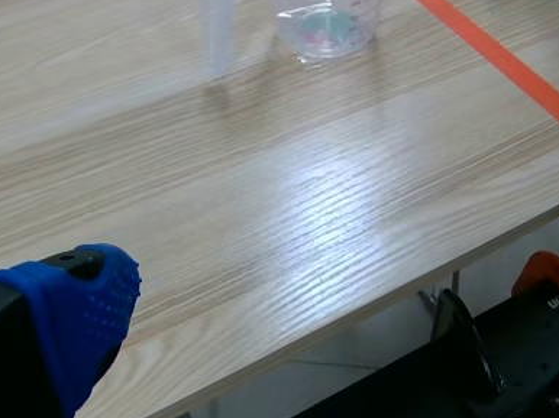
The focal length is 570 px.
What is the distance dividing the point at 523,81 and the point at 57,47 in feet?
1.100

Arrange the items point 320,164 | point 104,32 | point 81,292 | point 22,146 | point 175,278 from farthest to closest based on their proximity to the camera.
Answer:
point 104,32 > point 22,146 > point 320,164 > point 175,278 > point 81,292

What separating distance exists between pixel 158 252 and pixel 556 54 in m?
0.308

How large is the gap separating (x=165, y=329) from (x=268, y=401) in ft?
2.377

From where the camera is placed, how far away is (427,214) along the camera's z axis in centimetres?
32.1

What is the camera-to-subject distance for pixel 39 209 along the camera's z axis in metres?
0.342

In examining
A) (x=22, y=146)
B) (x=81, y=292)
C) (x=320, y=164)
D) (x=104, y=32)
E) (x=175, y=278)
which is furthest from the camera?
(x=104, y=32)

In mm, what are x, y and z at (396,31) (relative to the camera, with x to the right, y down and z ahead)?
(87, -132, 427)

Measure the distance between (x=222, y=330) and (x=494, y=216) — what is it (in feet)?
0.540

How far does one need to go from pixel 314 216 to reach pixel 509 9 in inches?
9.77

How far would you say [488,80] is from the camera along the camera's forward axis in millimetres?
388

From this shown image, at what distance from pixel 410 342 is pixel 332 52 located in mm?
725

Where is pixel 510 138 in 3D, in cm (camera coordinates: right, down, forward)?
(14.6, -4.5, 35.3)

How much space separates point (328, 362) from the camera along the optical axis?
0.995 metres

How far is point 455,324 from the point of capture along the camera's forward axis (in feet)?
1.608

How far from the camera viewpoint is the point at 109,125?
0.383 meters

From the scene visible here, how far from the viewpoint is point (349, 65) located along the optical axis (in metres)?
0.405

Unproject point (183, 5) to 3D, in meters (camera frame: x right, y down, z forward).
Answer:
(-0.075, -0.159, 0.462)

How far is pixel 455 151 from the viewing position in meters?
0.350

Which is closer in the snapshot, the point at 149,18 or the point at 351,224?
the point at 351,224

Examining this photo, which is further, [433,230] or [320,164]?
[320,164]

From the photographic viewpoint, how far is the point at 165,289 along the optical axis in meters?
0.303
